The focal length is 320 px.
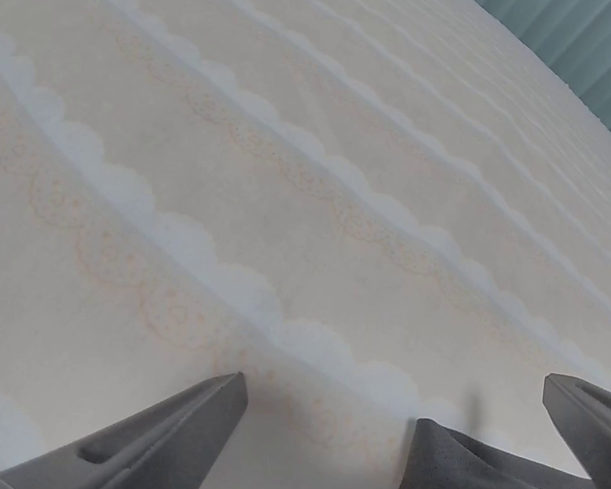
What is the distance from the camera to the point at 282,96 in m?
0.164

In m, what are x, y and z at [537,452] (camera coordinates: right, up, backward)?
(0.098, -0.098, -0.108)

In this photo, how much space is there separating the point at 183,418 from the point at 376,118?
0.577 ft

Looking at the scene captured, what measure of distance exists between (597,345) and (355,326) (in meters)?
0.184

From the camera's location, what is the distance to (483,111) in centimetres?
26.1

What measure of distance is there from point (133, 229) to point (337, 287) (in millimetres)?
73

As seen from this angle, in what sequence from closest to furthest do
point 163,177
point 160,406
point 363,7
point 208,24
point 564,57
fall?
point 160,406 → point 163,177 → point 208,24 → point 363,7 → point 564,57

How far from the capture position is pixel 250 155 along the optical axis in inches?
5.42

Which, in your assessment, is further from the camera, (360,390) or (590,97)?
(590,97)

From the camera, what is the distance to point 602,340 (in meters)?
0.163

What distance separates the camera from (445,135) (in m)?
0.207

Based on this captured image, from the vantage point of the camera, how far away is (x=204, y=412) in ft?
0.253

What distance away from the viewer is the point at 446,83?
10.14 inches

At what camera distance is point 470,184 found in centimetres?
18.8

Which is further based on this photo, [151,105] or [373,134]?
[373,134]

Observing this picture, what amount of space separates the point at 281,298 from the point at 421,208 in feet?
0.295

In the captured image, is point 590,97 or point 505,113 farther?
point 590,97

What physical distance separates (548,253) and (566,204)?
4.03 inches

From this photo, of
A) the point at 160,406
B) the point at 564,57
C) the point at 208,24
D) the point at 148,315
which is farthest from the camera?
the point at 564,57

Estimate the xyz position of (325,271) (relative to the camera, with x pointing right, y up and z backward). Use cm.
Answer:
(0.7, -1.0, -12.3)

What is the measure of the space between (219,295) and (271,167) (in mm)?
60

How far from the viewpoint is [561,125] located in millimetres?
394

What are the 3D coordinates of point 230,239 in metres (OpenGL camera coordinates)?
(-0.026, 0.002, -0.117)
